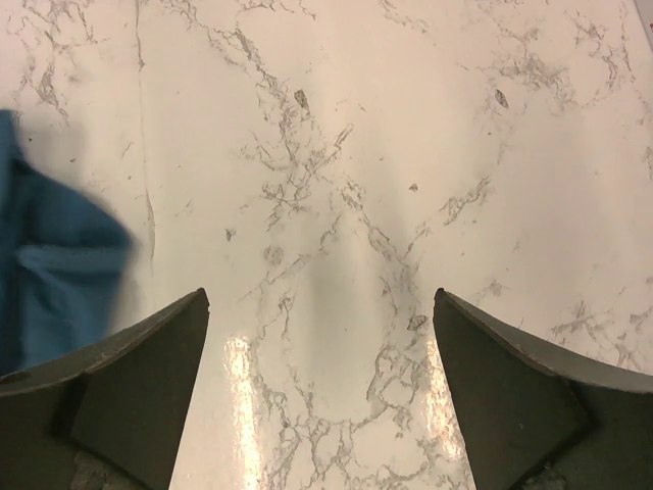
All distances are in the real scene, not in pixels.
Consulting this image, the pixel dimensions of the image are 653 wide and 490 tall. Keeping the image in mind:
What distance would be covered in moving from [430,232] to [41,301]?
25.3 centimetres

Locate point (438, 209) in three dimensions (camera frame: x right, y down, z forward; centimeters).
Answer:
(6.9, -2.2, 24.4)

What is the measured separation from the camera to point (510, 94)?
251 mm

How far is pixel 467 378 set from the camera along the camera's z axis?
0.12 m

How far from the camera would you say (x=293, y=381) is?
23.6 centimetres

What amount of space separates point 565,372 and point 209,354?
20.9 centimetres

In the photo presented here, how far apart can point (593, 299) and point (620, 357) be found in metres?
0.03

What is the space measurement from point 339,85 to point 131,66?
0.15 meters

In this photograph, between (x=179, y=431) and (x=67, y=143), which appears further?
(x=67, y=143)

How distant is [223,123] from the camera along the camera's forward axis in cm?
26.8

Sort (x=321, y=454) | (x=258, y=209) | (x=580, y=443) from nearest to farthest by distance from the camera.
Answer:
(x=580, y=443), (x=321, y=454), (x=258, y=209)

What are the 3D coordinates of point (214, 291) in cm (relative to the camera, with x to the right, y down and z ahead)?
(-6.9, 2.8, 25.0)

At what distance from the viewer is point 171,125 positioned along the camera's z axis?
0.892ft

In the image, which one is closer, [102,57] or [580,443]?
[580,443]

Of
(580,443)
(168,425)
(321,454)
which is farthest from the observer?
(321,454)

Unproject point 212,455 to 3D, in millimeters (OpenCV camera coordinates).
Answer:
(-66, 124, 233)

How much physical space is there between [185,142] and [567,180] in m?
0.24

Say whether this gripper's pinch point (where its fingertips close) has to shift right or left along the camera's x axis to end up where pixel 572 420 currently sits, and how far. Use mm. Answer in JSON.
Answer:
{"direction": "right", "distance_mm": 44}

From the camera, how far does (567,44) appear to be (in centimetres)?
25.3

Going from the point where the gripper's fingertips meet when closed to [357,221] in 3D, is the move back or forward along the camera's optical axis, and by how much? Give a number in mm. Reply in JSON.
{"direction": "forward", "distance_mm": 99}

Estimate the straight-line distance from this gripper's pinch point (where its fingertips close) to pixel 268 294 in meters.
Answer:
0.10

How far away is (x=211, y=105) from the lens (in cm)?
27.1

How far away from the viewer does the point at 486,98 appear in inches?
9.94

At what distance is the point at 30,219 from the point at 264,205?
0.16 meters

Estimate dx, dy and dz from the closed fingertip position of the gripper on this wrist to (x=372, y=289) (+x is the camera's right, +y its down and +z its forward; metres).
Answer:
(0.031, 0.005, 0.091)

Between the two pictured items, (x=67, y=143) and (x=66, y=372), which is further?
(x=67, y=143)

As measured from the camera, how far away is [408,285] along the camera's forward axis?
0.782 feet
